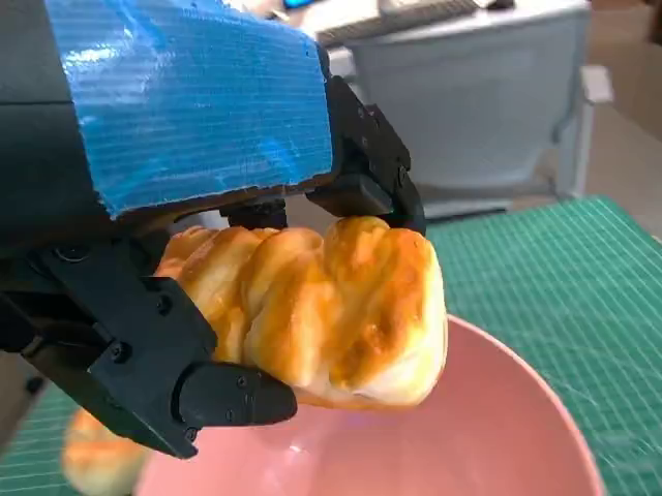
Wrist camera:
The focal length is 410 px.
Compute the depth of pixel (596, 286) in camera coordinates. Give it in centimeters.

35.3 cm

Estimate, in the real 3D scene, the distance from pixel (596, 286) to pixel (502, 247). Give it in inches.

3.7 in

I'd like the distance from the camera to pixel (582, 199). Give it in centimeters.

45.4 cm

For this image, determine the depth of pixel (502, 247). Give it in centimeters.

42.0 cm

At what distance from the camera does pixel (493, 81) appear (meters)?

0.802 m

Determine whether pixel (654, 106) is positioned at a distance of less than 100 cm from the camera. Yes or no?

no

